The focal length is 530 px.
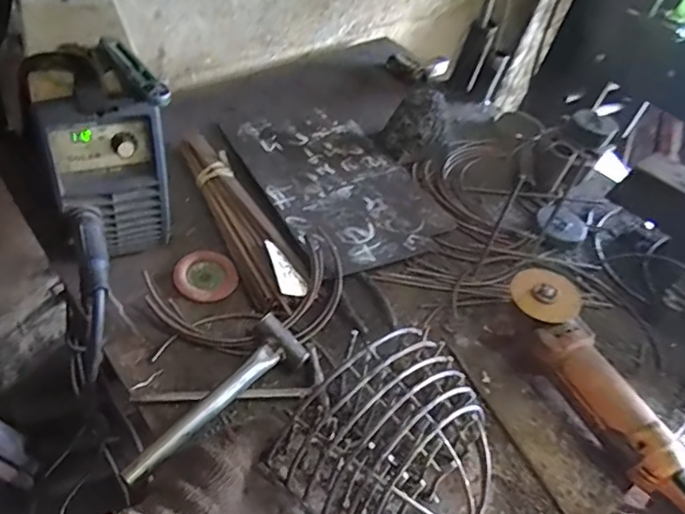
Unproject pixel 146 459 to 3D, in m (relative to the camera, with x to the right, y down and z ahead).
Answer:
(-0.190, 0.196, 0.493)

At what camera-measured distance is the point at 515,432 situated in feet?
2.12

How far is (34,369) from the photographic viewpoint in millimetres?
1215

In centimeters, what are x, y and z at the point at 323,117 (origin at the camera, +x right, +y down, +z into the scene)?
(-4.1, -26.4, 101.1)

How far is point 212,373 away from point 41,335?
80.3 centimetres

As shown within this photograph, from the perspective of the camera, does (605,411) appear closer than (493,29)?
Yes

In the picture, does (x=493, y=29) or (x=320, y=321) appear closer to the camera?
(x=320, y=321)

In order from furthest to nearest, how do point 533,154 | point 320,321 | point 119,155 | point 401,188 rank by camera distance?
point 533,154, point 401,188, point 320,321, point 119,155

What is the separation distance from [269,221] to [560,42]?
1279 millimetres

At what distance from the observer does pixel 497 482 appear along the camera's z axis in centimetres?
60.0

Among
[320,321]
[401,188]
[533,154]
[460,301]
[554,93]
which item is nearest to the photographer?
[320,321]

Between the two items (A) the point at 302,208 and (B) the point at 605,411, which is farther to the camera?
(A) the point at 302,208

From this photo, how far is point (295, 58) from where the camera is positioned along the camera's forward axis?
3.844 ft

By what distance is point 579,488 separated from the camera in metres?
0.61

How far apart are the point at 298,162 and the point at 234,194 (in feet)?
0.50

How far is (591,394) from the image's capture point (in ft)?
2.10

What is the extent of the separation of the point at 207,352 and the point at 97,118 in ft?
0.96

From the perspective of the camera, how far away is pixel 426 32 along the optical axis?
1.42 meters

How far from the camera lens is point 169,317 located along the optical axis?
2.088 feet

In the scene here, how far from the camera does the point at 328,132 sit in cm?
96.2

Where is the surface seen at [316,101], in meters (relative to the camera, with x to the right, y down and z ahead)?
(-0.055, -0.300, 1.030)

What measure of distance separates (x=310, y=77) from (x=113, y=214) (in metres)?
0.60

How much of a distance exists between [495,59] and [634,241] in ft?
1.42
